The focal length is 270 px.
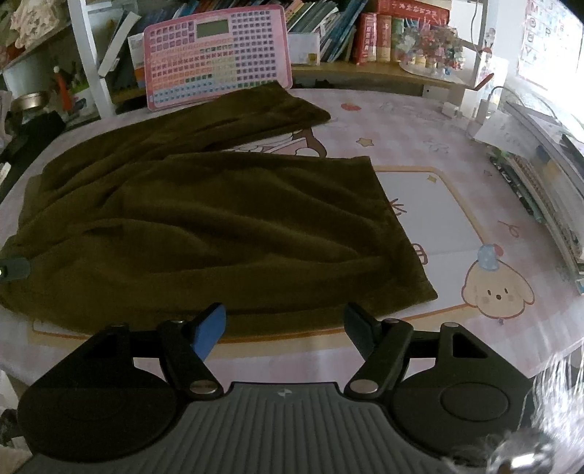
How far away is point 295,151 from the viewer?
346mm

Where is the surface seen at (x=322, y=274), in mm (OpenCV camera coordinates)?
(32, 24, 215)

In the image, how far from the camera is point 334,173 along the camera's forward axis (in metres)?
0.294

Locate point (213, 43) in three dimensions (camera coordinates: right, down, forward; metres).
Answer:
(-0.142, -0.417, 0.444)

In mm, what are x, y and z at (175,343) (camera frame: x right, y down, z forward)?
(-33, 31, 76)

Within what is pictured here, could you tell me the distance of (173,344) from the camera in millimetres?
75

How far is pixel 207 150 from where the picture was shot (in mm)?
339

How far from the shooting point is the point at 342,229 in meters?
0.243

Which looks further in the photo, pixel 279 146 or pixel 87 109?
pixel 87 109

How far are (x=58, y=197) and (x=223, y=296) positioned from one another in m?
0.296

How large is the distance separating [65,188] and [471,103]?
750 mm

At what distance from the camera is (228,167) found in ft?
1.006

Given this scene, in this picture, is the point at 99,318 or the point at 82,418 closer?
the point at 82,418

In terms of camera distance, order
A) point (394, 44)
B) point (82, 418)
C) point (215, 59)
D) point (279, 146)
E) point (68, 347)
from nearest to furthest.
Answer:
point (82, 418) < point (68, 347) < point (279, 146) < point (215, 59) < point (394, 44)

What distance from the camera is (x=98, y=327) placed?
18.9 cm

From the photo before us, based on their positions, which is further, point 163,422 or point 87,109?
point 87,109

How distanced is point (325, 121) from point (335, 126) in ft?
0.064

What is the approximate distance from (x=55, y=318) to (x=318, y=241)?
0.866 ft

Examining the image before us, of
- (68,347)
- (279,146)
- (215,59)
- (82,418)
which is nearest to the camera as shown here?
(82,418)

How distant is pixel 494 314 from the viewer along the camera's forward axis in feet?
0.611

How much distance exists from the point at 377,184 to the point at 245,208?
14.4 centimetres

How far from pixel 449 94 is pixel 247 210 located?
0.521 metres

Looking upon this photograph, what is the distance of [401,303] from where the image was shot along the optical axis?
0.198 m
